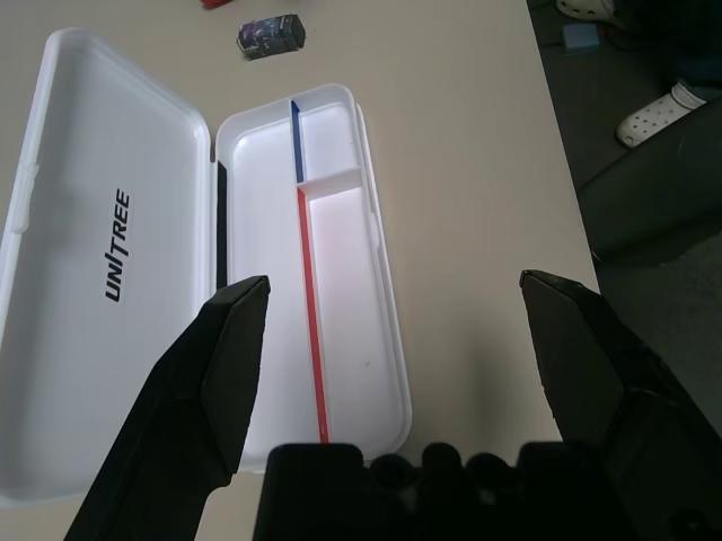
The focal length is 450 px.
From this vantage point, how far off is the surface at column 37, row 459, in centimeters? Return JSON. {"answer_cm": 13.8}
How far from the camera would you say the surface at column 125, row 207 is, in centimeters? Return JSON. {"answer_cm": 20.2}
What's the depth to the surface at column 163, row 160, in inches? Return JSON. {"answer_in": 9.0}
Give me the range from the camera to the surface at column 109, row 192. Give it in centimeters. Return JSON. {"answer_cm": 19.6}
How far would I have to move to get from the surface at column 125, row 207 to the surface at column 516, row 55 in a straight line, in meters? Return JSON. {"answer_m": 0.217}
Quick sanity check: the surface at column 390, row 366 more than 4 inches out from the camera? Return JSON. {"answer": true}
